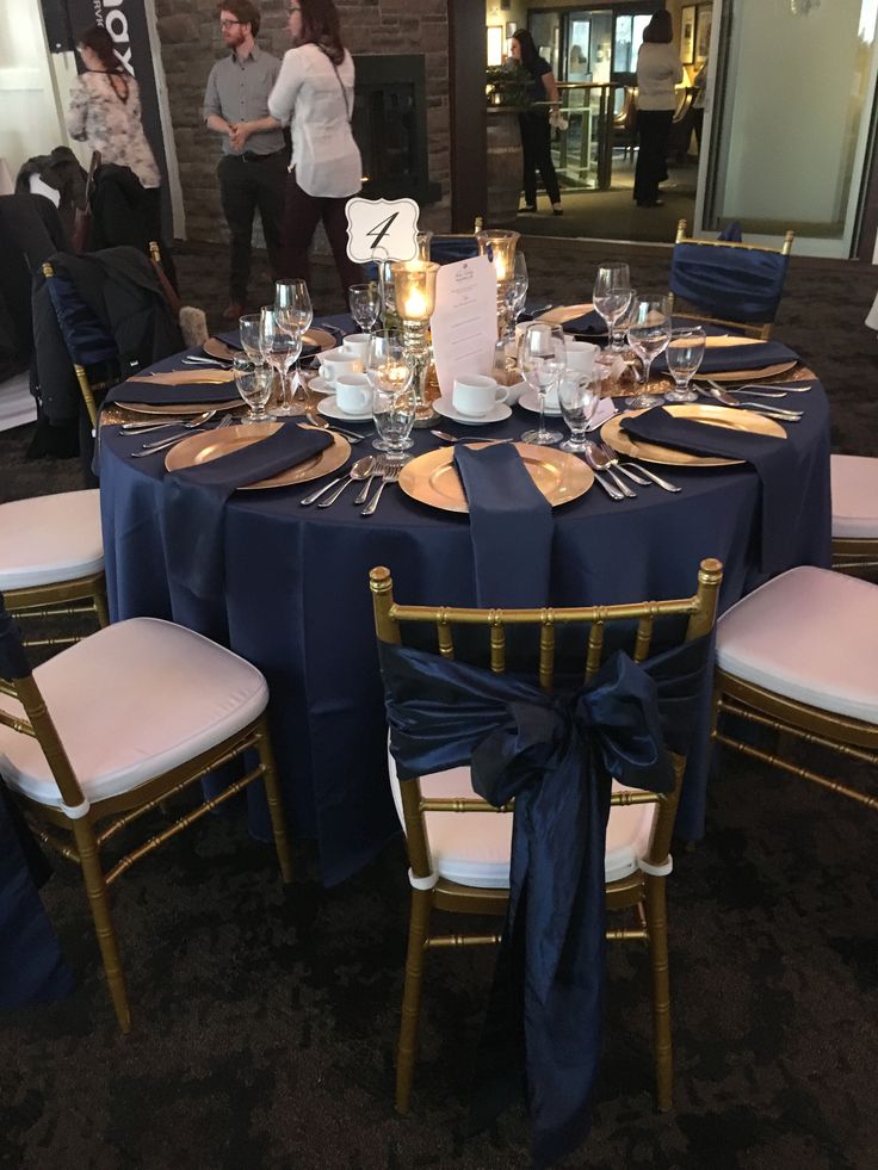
In this image, which is closer: the gold charger plate at (538,462) or the tied fabric bow?

The tied fabric bow.

Compute the depth of the folded napkin on plate at (746,450) in camera coordinates. Roughly is fine.

2.7 meters.

Next: overall length of the gold charger plate at (538,462). Roughly is fine.

0.3 meters.

Figure out the length of the tied fabric bow. Roughly is fine.

0.7 meters.

